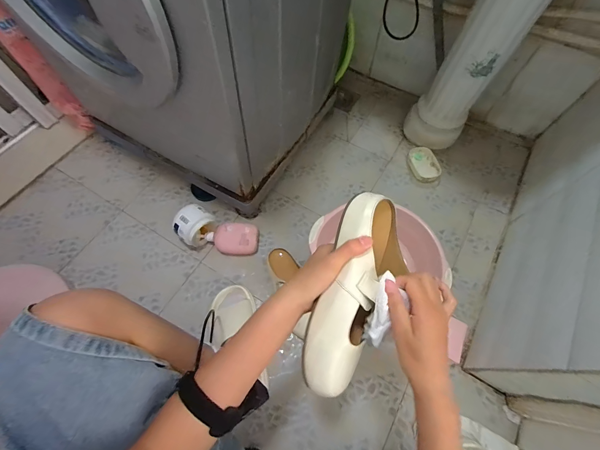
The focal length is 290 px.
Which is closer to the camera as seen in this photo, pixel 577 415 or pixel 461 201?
pixel 577 415

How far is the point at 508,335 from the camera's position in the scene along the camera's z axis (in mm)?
601

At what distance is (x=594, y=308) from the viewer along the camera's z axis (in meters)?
0.445

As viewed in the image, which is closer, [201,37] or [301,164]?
[201,37]

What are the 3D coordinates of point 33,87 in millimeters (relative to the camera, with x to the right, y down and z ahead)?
(-777, -401, 845)

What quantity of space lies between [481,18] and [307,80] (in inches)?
15.81

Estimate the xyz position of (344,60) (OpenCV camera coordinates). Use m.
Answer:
(0.148, -0.542, 0.952)

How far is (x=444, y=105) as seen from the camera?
0.858m

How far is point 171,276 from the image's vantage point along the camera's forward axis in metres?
0.782

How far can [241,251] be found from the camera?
0.805 meters

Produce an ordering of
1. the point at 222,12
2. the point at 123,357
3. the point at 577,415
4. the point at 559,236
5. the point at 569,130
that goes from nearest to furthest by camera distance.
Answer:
the point at 123,357
the point at 222,12
the point at 577,415
the point at 559,236
the point at 569,130

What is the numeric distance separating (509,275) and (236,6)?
814mm

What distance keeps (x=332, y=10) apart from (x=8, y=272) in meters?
1.019

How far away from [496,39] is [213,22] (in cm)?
64.5

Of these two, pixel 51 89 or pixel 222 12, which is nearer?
pixel 222 12

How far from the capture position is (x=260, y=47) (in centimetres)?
48.5

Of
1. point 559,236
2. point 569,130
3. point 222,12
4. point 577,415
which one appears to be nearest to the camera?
point 222,12

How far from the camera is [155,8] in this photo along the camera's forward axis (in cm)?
37.7

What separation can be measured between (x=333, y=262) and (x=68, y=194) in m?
0.919

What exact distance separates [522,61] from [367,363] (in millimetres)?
991

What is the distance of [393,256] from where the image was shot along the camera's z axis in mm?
388

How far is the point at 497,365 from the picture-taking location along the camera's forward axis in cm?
59.2

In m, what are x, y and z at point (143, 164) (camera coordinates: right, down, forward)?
(-0.508, -0.196, 0.939)
